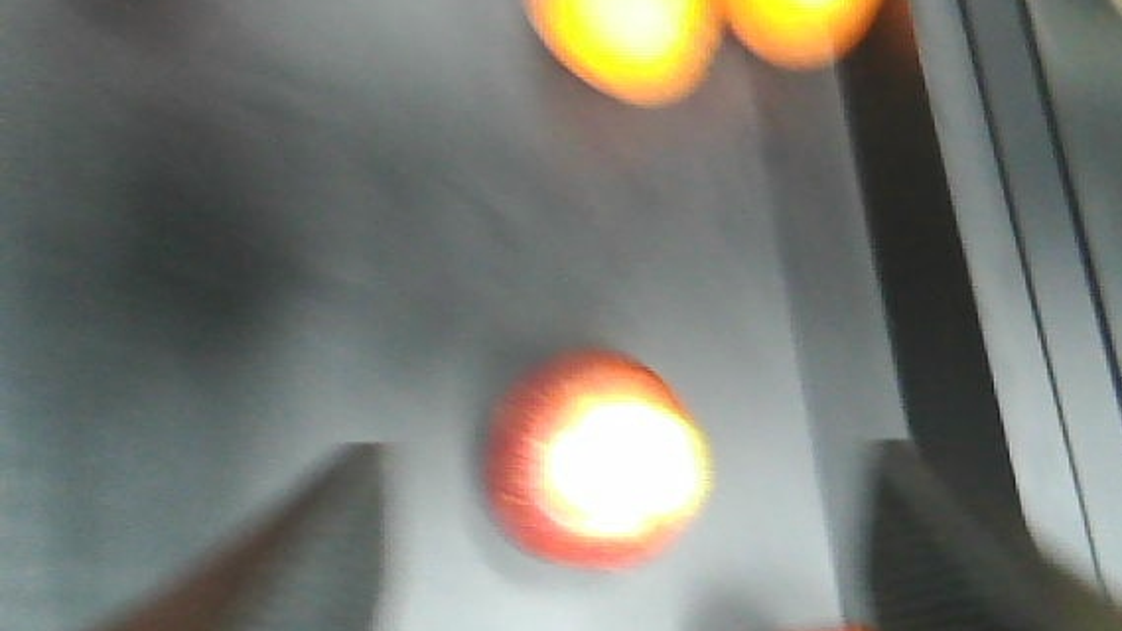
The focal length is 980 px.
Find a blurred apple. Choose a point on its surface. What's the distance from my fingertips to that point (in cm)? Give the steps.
Where the fingertips would meet: pixel (636, 522), depth ≈ 12.0 cm
Blurred apple: pixel (596, 458), depth ≈ 32.8 cm
Forward = object depth - fingertip depth = 32.8 - 12.0 = 20.8 cm
Right of the fingertips ≈ -1.3 cm
Down from the fingertips ≈ 3.0 cm
Distance = sqrt(forward^2 + right^2 + down^2) = sqrt(20.8^2 + (-1.3)^2 + 3.0^2) = 21.1 cm
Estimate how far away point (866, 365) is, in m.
0.445
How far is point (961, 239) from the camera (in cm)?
39.6
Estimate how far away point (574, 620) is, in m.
0.387
